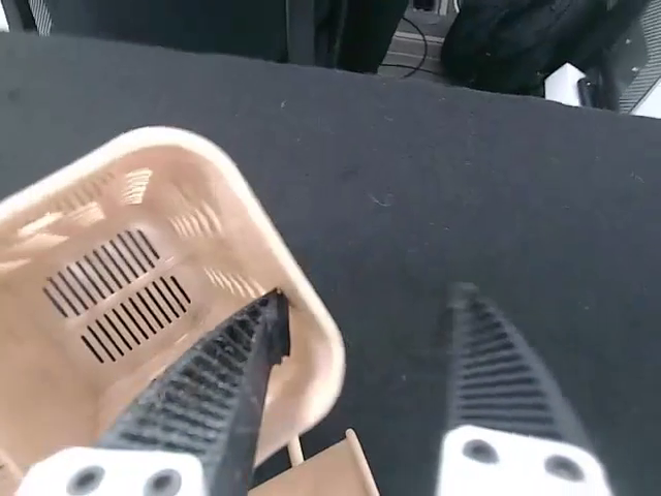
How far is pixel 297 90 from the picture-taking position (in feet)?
1.088

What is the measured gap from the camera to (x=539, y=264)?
26.8 centimetres

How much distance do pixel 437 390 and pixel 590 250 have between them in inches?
4.98

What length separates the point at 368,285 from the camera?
0.259 meters

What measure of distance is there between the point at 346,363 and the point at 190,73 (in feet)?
0.763

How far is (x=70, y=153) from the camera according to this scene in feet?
0.938

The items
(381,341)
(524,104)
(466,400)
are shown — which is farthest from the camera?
(524,104)

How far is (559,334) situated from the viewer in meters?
0.248

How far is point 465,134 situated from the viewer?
315 millimetres

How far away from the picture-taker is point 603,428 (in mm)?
225

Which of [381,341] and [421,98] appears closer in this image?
[381,341]

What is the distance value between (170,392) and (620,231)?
274 mm

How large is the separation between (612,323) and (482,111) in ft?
0.533

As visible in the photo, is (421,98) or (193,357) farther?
(421,98)

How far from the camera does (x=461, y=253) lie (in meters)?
0.270

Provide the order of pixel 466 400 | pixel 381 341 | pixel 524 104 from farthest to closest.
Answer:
pixel 524 104, pixel 381 341, pixel 466 400

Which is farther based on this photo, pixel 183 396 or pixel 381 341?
pixel 381 341

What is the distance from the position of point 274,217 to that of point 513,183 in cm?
15.2

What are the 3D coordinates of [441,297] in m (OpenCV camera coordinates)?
(0.055, 0.027, 0.257)

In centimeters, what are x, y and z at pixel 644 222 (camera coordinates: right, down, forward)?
(18.4, -1.6, 28.3)

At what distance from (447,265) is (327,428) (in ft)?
0.364

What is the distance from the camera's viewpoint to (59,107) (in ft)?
0.998

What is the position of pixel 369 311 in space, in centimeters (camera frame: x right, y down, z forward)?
(1.5, 3.4, 25.2)
